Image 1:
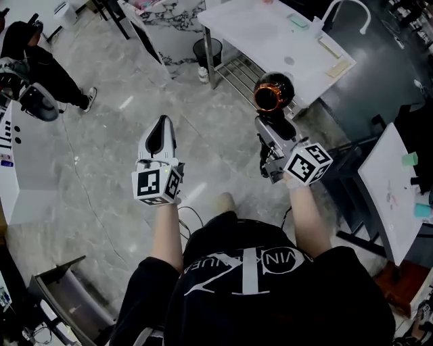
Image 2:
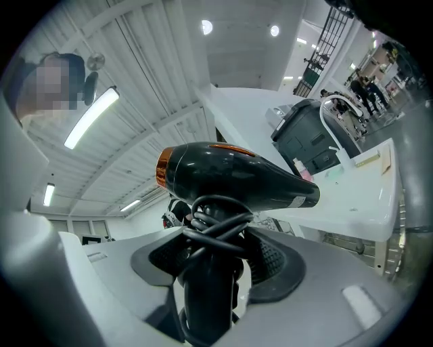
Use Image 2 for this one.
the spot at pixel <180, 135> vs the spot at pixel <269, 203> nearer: the spot at pixel <269, 203>
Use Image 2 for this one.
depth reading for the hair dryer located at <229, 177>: 0.3 ft
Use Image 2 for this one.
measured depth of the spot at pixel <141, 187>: 10.8 ft
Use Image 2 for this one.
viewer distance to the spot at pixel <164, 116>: 5.9 ft
